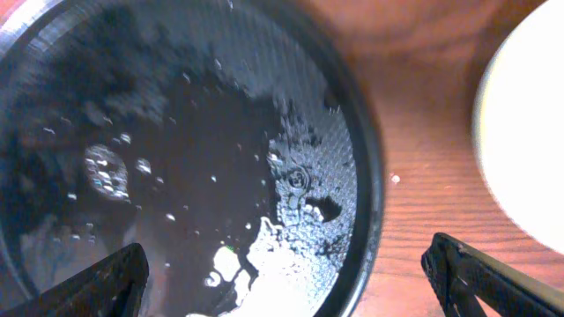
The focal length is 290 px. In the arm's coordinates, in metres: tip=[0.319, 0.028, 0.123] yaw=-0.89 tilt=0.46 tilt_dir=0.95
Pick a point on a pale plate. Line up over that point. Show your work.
Pale plate: at (529, 132)
Spot straight below the gripper: (302, 203)
Offset right in the image ≈ 0.165 m
Offset up in the image ≈ 0.056 m
Image right, in the arm's axes = (cos(yaw), sin(yaw)) = (cos(-0.89), sin(-0.89)) = (0.629, -0.777)
Image up, in the arm's axes = (-sin(yaw), cos(yaw)) = (0.777, 0.629)
Move = offset right · image right + offset up · image up = 0.165 · (0.629, -0.777) + 0.056 · (0.777, 0.629) = (0.147, -0.093) m
Target = tip + move = (0.319, 0.028) + (0.147, -0.093) = (0.466, -0.065) m
Length of the move = √(0.147² + (-0.093)²) = 0.174 m
Already lined up (within 0.02 m)? 0.174 ≥ 0.02, so no
